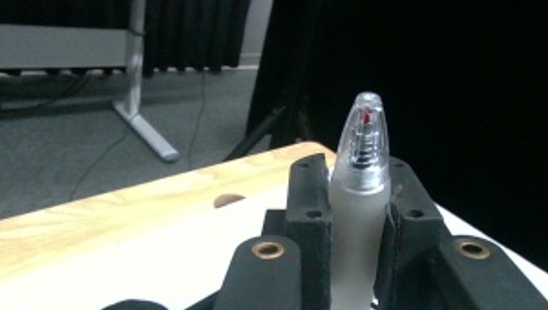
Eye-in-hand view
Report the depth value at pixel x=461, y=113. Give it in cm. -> 110 centimetres.
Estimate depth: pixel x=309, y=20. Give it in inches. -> 54 inches.
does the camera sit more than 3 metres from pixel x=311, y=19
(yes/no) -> No.
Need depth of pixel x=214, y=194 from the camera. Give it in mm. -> 499 millimetres.
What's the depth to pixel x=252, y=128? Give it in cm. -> 161 centimetres.
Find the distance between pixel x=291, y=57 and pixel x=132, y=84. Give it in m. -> 0.70 metres.
